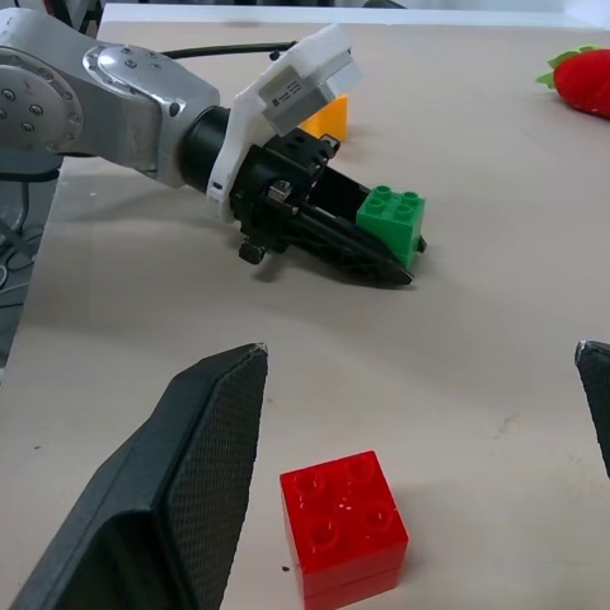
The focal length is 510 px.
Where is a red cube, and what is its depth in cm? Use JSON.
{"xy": [347, 522], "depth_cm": 13.7}
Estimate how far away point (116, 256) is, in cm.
27.5
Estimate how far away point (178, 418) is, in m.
0.069
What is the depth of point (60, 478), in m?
0.177
